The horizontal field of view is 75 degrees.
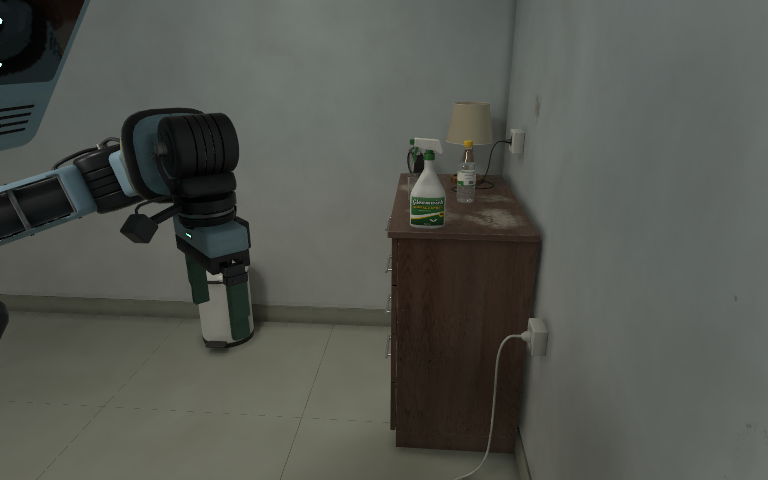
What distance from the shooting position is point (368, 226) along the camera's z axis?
242.6 centimetres

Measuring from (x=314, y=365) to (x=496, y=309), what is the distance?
3.350 ft

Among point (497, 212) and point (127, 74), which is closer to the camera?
point (497, 212)

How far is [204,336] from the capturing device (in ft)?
7.964

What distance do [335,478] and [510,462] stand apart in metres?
0.600

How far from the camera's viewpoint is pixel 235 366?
2.263 meters

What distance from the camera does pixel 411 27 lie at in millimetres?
2108

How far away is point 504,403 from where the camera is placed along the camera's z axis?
1.700 meters

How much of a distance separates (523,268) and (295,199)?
4.114 feet

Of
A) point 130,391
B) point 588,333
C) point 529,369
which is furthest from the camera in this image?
point 130,391

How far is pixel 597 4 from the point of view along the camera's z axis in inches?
42.08

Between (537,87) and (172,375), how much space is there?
187.7 cm

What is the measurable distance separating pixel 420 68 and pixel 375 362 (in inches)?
51.84

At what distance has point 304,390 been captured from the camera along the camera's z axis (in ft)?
6.896

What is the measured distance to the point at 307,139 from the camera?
2.305 meters

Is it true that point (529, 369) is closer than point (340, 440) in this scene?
Yes

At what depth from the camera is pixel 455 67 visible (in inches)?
84.55

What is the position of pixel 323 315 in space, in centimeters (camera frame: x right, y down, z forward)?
(-31.3, 39.1, 260.5)

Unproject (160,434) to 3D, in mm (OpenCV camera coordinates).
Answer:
(-825, 718, 1857)

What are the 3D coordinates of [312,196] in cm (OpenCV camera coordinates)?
(-34.1, -20.7, 239.7)

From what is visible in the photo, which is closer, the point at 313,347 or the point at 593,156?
the point at 593,156

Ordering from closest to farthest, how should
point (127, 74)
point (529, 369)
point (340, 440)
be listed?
point (529, 369) < point (340, 440) < point (127, 74)

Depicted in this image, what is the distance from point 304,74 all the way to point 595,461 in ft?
6.057
